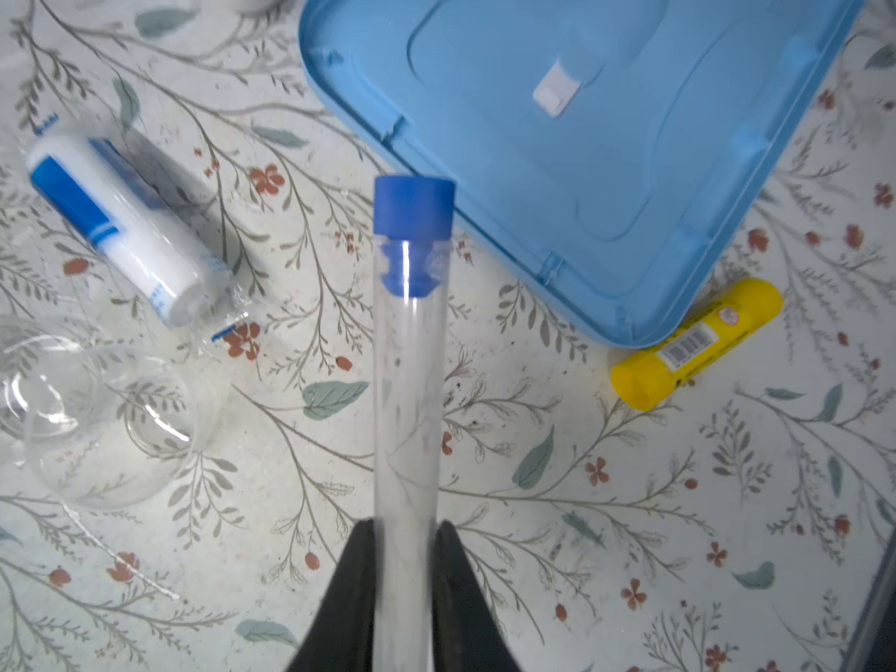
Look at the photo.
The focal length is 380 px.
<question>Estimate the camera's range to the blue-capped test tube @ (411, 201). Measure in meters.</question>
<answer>0.06 m</answer>
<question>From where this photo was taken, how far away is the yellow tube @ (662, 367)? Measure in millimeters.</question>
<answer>187 mm</answer>
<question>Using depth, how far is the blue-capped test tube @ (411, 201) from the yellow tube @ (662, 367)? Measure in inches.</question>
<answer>7 in</answer>
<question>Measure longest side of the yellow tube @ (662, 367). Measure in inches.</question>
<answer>4 in</answer>
